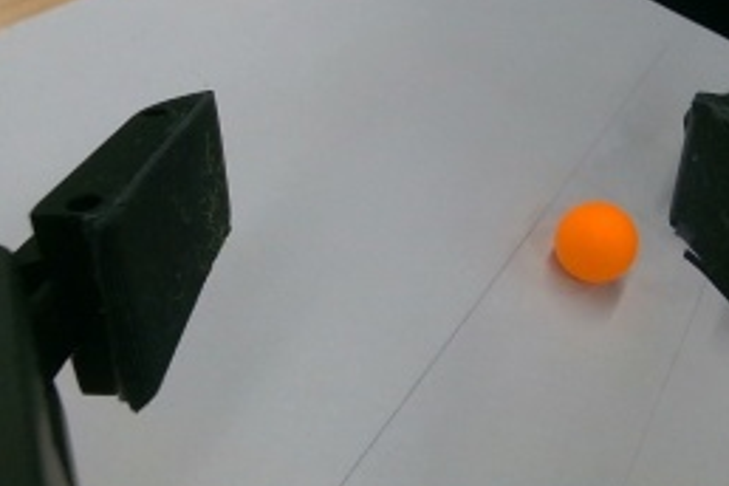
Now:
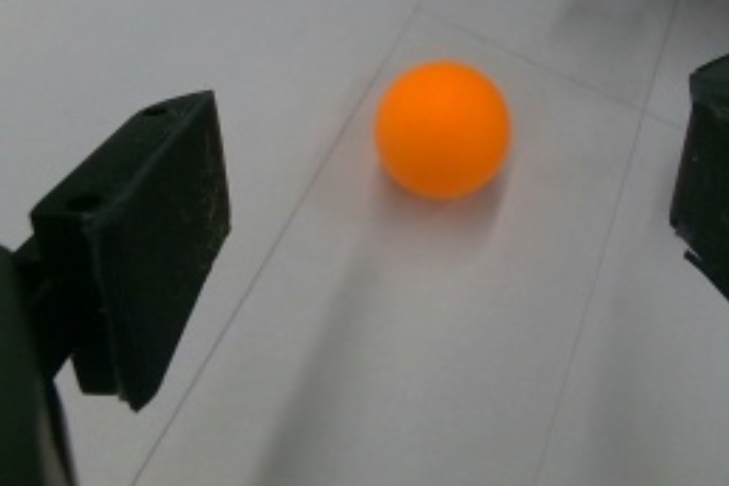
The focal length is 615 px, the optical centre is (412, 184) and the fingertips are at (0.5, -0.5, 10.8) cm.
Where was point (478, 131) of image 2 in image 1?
[619, 244]
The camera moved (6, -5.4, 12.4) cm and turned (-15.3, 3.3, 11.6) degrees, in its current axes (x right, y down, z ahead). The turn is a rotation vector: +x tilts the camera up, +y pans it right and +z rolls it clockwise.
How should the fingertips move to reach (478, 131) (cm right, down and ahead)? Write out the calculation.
Match in image 1: (619, 244)
Lens distortion: small
Without the rotation = (619, 244) rotated by (15.3, -3.3, -11.6) degrees = (575, 40)
Shift in x = 575 − 478 = 97 px
Pixels from centre = 575 − 412 = 163 px
Depth = (focal length × move right − pixels from centre × move ahead) / shift = (615 × 6 − 163 × 12.4) / 97 = (3690 − 2021.2) / 97 = 1668.8 / 97 = 17.2 cm
Right of the camera = (x − centre x) × depth / focal length = (478 − 412) × 17.2 / 615 = 1.8 cm
Down from the camera = (y − centre y) × depth / focal length = (131 − 184) × 17.2 / 615 = -1.5 cm
From the fingertips = (right, down, depth) − fingertips = (1.8, -1.5, 17.2) − (0.5, -0.5, 10.8) = (1.3, -1.0, 6.4) cm
Is that point where the fingertips would close? no
